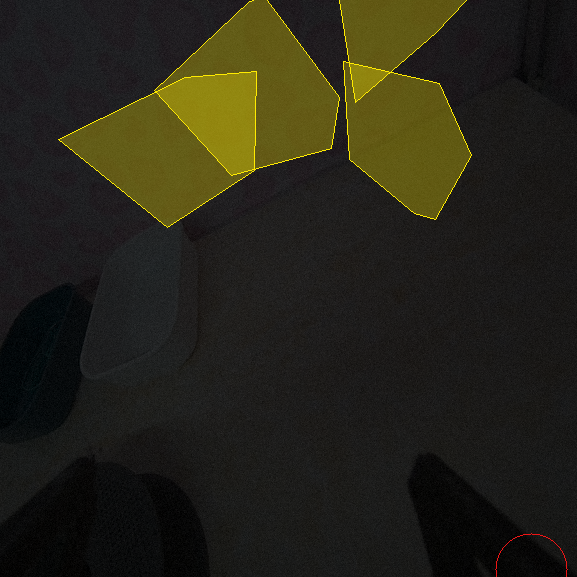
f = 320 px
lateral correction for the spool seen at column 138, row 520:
left
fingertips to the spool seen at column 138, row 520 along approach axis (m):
0.10
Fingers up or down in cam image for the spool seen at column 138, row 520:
down
